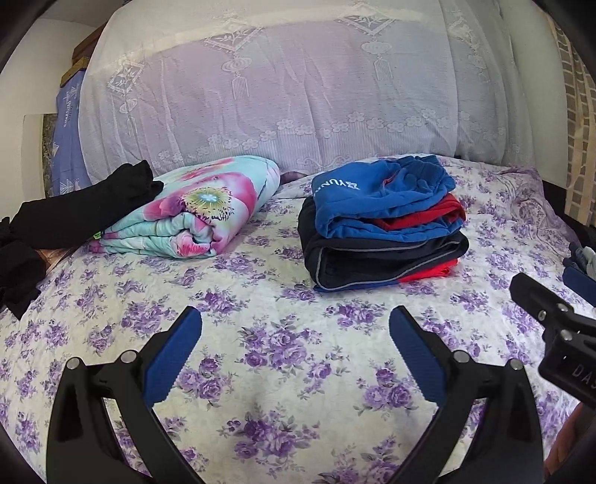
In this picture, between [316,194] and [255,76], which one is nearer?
[316,194]

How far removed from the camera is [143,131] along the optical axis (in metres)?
0.633

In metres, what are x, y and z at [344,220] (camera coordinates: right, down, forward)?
(0.058, -0.029, 0.262)

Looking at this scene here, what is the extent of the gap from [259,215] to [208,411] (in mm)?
462

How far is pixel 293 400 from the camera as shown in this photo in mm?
156

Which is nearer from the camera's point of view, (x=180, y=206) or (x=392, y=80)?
(x=180, y=206)

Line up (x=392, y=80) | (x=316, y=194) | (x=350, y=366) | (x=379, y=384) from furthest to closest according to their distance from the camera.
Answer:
(x=392, y=80)
(x=316, y=194)
(x=350, y=366)
(x=379, y=384)

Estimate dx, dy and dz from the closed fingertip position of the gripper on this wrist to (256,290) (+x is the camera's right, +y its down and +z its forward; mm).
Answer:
(-49, 23, 157)

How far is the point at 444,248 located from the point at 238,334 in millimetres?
283

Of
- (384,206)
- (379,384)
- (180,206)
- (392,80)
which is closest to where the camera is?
(379,384)

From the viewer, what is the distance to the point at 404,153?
1.953 ft

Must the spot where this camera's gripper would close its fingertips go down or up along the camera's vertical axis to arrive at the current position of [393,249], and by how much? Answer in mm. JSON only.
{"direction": "up", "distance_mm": 30}

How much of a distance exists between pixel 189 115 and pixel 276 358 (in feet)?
2.492

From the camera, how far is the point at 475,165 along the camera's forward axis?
54.8 centimetres

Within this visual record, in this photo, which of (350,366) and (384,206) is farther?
(384,206)

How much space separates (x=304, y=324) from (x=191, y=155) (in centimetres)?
70.2

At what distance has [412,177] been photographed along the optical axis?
0.295 meters

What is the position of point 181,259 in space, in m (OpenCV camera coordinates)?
(-0.188, 0.023, 0.350)

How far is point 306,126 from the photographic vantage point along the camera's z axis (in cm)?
62.8

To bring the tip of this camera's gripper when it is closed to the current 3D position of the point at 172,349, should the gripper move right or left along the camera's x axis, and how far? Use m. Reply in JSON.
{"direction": "left", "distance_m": 0.049}

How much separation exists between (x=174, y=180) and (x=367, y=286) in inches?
20.03

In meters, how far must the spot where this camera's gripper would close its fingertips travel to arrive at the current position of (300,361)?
0.096

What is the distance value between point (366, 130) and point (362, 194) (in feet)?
1.455

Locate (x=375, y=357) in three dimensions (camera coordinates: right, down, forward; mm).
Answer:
(76, 106, 190)

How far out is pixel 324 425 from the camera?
13.3 centimetres

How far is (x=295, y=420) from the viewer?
139 millimetres

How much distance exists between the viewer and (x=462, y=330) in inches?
7.57
